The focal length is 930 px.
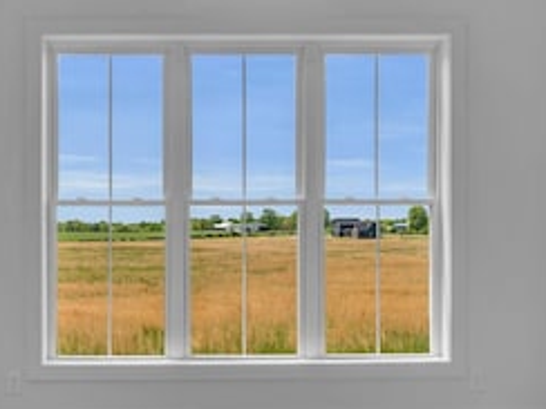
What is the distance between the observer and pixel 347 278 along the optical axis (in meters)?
5.28

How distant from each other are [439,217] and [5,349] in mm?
2515

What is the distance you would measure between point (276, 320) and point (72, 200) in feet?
4.35

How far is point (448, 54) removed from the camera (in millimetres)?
5256

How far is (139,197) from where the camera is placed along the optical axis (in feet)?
16.8

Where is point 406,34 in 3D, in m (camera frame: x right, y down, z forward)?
(0.73, -0.94, 5.23)

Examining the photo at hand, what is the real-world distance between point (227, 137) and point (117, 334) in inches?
49.7

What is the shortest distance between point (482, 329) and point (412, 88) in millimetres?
1401

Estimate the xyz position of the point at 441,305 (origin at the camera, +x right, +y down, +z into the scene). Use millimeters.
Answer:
(940, 568, 5316)

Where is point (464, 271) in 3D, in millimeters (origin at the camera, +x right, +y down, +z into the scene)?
(1041, 371, 5211)

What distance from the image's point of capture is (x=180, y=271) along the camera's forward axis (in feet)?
16.9

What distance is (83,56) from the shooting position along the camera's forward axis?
513 cm

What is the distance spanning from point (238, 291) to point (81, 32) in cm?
168

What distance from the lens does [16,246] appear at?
4.92 m

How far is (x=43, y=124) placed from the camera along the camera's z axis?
5.04m

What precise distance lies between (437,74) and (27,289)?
8.47ft

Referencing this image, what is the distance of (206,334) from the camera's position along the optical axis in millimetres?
5169

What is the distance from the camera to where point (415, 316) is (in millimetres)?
5324
